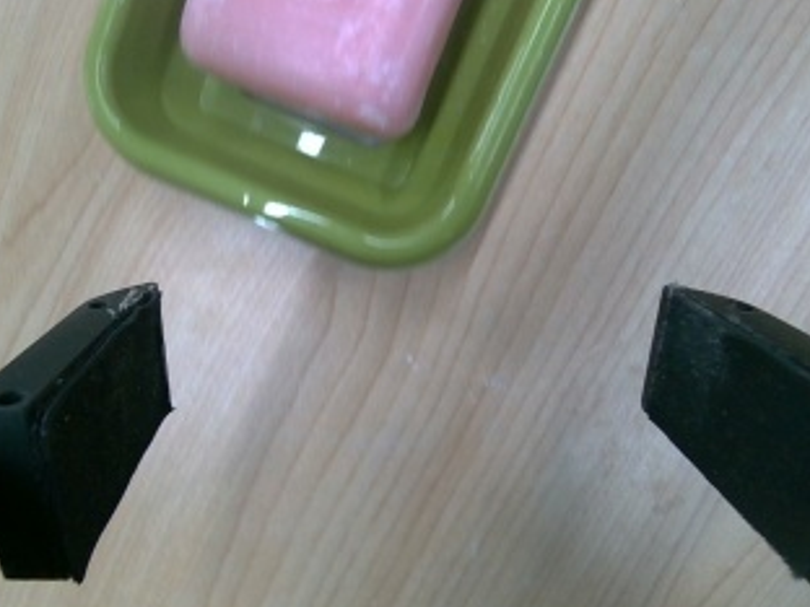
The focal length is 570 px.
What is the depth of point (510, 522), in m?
0.163
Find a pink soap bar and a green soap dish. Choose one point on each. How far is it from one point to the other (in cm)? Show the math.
Pink soap bar: at (331, 53), depth ≈ 11.0 cm
Green soap dish: at (382, 201), depth ≈ 13.7 cm
Gap in the image plane ≈ 2.7 cm
Depth gap = 13.7 − 11.0 = 2.7 cm
Total distance = √(gap in the image plane² + depth gap²) = √(2.7² + 2.7²) = 3.8 cm
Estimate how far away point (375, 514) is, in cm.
16.8
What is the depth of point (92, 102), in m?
0.122
